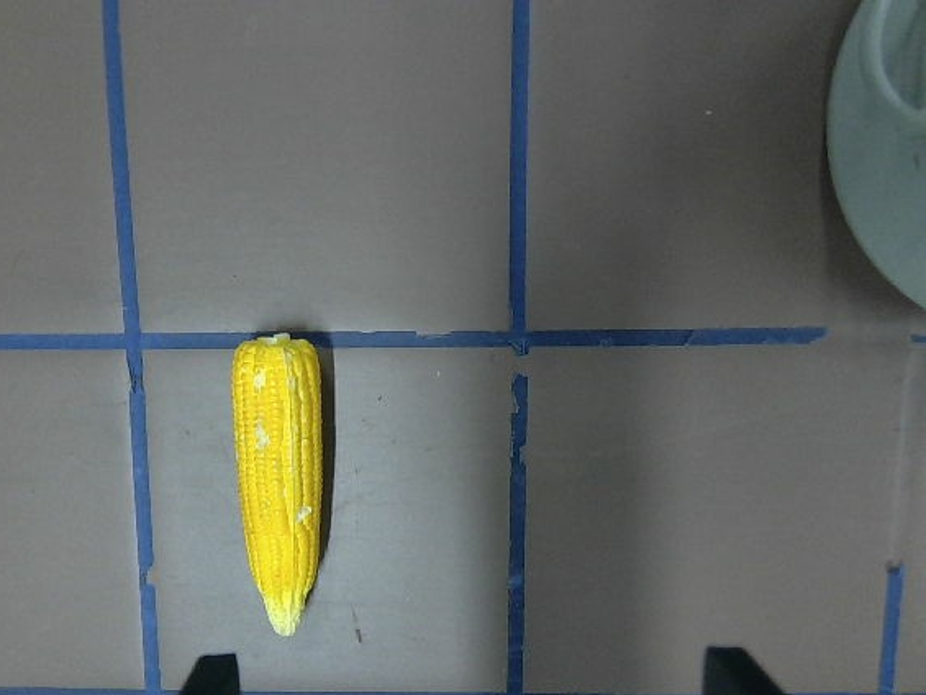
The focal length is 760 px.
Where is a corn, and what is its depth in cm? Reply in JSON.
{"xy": [276, 381], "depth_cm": 42.7}
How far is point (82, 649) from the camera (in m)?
0.51
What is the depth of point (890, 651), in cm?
48.7
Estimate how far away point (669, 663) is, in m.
0.49
